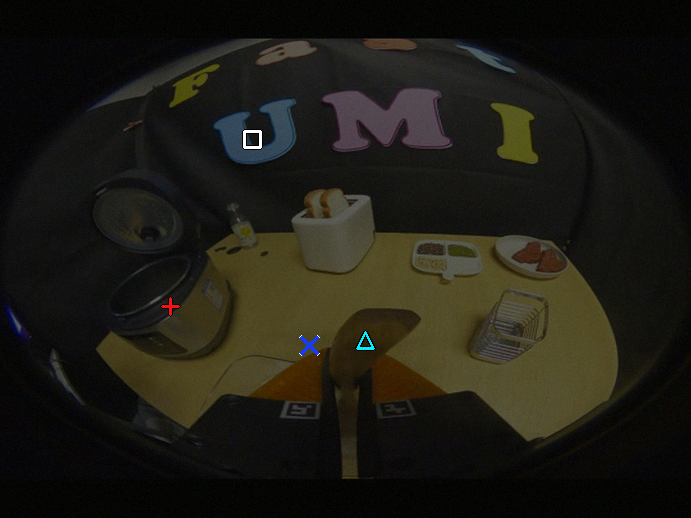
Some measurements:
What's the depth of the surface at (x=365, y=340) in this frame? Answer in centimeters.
9.9
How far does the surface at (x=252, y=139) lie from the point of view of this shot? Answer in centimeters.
57.4
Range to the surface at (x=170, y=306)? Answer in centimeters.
21.4
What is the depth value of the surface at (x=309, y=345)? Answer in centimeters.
30.3
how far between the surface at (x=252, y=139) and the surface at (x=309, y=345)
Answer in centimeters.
72.5
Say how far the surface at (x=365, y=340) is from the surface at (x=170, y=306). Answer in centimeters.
27.7
